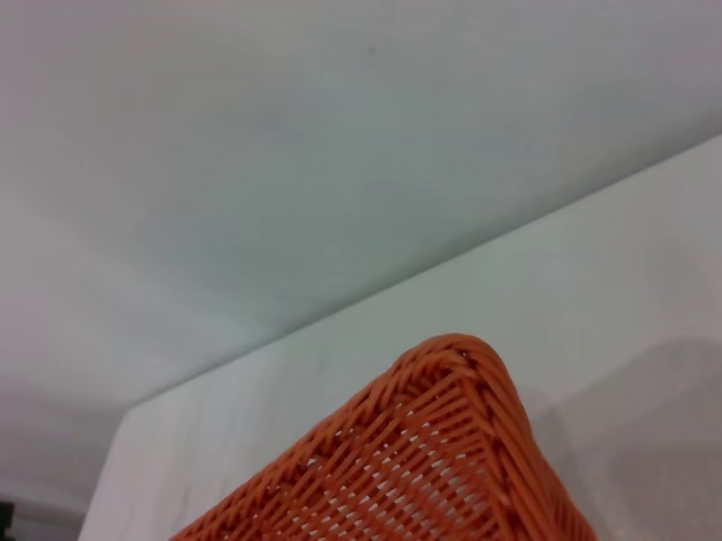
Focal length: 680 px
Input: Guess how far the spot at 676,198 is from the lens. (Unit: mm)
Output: 356mm
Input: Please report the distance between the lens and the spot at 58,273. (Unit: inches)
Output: 23.0in
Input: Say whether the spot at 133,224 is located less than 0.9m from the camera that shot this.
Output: yes
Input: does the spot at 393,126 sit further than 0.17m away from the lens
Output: yes
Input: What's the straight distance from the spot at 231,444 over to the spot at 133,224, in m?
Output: 0.195m
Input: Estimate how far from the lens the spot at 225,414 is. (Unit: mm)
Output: 606mm
